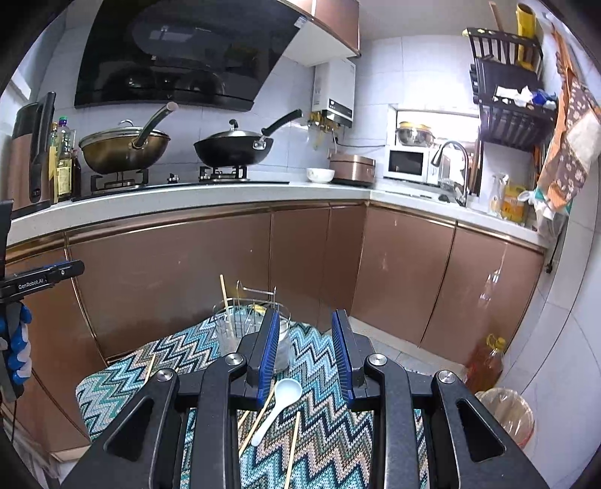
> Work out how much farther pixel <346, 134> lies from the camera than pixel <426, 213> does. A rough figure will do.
Roughly 0.73 m farther from the camera.
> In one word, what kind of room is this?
Kitchen
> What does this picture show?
A two-fingered black gripper reaches over a patterned table covering scattered with utensils, with cabinets, a stove and a sink behind it.
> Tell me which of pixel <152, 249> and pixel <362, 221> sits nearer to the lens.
It looks like pixel <152, 249> is nearer.
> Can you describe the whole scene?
A black gripper is held over a table with a zigzag-patterned cover, where a white spoon, some wooden sticks and a wire rack can be seen. Behind it, a curved-looking counter with brown cabinets holds two pans on a stove, a microwave and a sink. A dark range hood and a white wall-mounted unit hang above, and a black rack is on the wall to the right.
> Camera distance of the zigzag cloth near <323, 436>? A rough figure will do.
0.29 m or so.
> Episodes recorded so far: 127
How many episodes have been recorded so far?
127 episodes
